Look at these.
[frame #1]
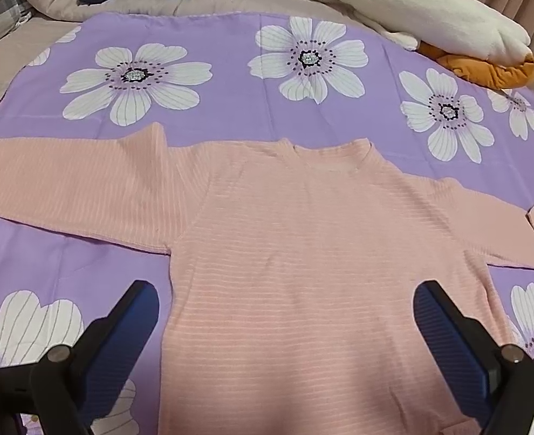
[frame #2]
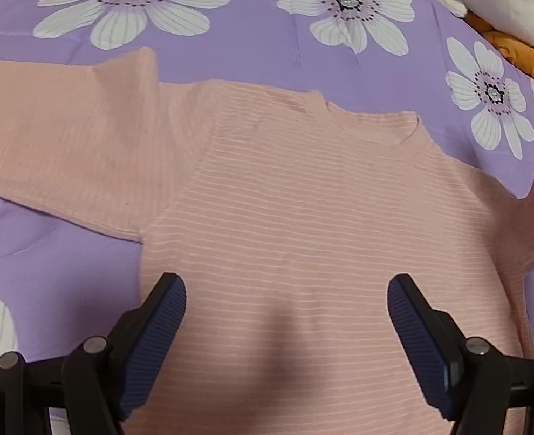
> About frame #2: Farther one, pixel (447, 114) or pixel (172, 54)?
pixel (447, 114)
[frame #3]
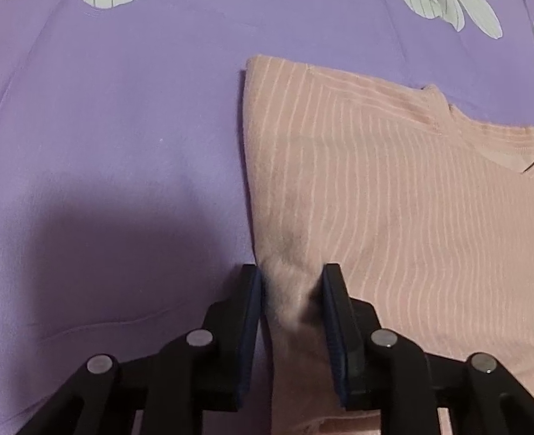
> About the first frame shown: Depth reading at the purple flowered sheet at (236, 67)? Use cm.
53.8 cm
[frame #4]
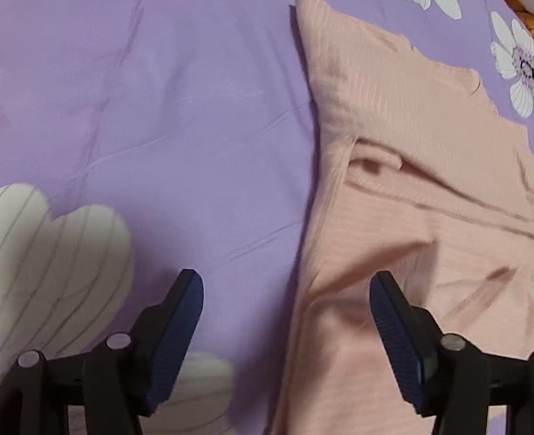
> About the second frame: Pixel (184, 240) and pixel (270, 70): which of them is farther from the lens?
pixel (270, 70)
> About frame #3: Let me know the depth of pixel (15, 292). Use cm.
9.1 cm
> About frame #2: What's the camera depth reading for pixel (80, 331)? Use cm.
16.1 cm
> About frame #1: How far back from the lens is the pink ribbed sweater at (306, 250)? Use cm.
32.6 cm
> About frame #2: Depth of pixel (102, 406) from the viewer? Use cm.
5.2 cm
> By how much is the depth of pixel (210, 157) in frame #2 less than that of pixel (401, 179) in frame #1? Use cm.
16.1 cm
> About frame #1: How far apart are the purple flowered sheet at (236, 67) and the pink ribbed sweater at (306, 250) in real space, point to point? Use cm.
37.5 cm
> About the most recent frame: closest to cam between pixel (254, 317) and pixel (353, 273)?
pixel (254, 317)
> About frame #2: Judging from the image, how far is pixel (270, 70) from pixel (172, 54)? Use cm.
10.2 cm
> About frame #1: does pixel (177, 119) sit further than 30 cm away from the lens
yep
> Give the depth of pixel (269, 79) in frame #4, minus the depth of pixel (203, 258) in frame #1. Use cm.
-9.1 cm
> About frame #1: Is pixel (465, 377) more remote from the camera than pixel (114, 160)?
nope
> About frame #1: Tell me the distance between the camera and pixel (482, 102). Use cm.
61.1 cm
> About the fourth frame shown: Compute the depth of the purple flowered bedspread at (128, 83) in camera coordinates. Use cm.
16.3 cm
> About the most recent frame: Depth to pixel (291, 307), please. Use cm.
16.0 cm
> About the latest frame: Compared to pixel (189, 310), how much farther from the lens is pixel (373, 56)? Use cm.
14.5 cm
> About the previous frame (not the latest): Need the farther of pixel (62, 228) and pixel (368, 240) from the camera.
pixel (368, 240)
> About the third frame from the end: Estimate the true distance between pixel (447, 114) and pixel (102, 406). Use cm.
47.7 cm
